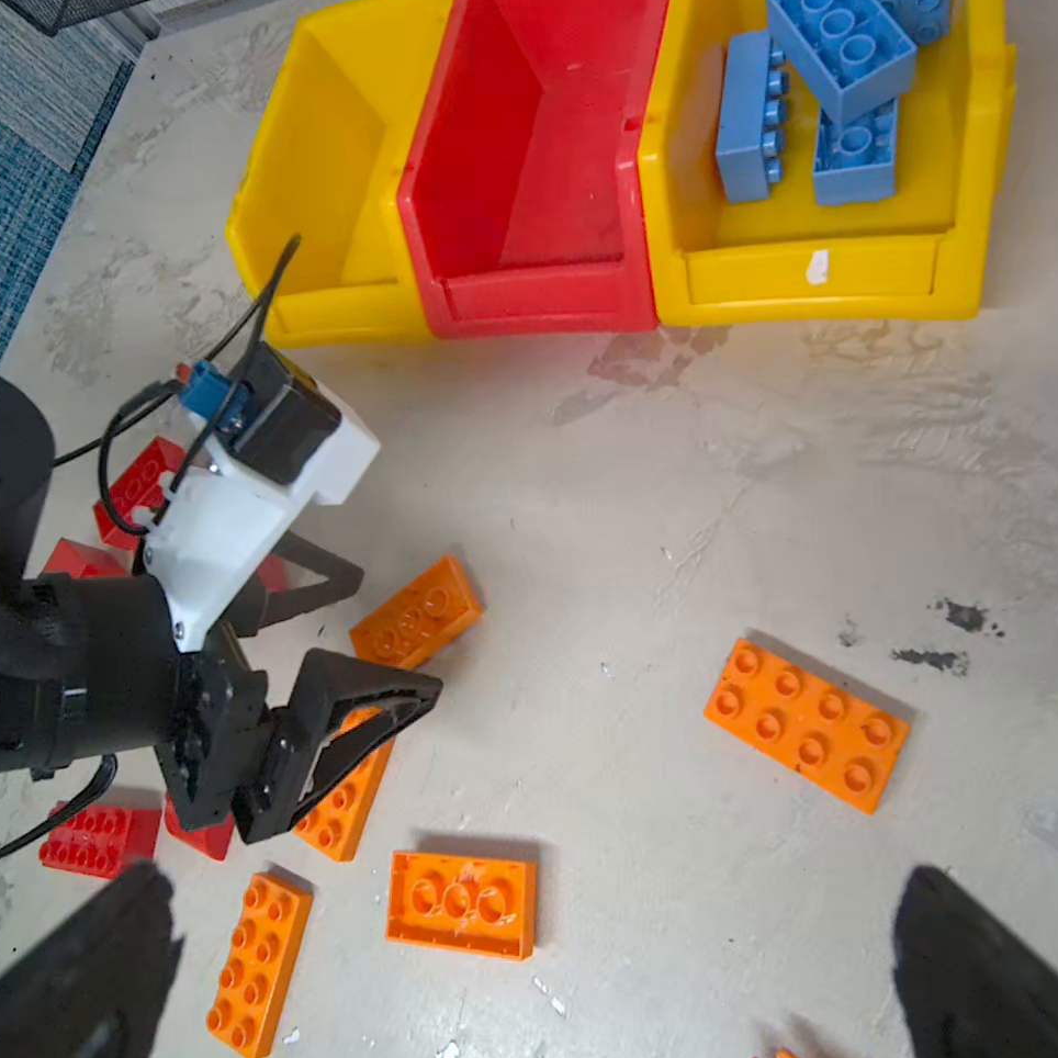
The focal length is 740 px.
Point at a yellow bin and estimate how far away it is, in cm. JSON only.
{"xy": [776, 257], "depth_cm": 28.6}
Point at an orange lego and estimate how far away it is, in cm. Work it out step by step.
Pixel: (783, 710)
Edge pixels: (785, 766), (828, 683)
Size in pixels = √((828 - 785)² + (766 - 683)²) = 93 px
Actual size ≈ 3.1 cm
Depth = focal length · actual size / size in pixels = 740 · 3.1 / 93 = 24.7 cm
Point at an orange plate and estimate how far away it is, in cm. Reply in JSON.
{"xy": [461, 902], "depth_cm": 30.2}
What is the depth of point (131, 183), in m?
0.65
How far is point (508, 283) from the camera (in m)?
0.34
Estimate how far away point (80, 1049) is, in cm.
7.7
